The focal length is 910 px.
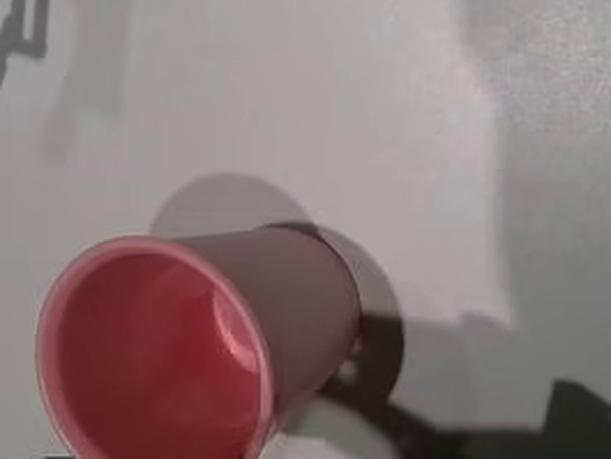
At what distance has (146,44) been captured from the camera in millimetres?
302

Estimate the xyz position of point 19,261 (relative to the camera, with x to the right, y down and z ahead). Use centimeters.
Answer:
(-10.9, 1.2, 33.4)

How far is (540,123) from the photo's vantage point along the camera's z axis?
25.5 centimetres

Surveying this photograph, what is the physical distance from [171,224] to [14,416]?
4.28 inches

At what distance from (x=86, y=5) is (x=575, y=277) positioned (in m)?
0.183

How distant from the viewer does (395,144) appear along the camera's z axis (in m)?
0.272

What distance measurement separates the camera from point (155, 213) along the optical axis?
307 millimetres

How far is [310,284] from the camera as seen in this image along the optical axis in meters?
0.247

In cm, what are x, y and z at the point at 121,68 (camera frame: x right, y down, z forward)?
(-6.4, -5.5, 30.6)

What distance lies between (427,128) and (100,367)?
4.56 inches

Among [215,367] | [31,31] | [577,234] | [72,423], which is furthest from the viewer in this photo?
[31,31]

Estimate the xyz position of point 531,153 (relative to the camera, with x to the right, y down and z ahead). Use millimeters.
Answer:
(61, -21, 257)

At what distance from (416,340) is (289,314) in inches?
2.62

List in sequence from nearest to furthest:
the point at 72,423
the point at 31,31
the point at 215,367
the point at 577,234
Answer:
the point at 72,423 < the point at 577,234 < the point at 215,367 < the point at 31,31

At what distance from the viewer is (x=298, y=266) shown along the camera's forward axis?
0.249m

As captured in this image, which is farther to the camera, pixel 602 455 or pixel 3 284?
pixel 3 284

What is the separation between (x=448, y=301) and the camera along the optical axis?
27.1 centimetres

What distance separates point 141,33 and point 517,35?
0.123m

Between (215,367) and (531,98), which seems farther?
(215,367)

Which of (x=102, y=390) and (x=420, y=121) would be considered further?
(x=420, y=121)

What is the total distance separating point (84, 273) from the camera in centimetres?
22.1

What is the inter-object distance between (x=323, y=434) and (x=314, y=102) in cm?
10.6

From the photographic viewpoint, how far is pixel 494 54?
258 millimetres
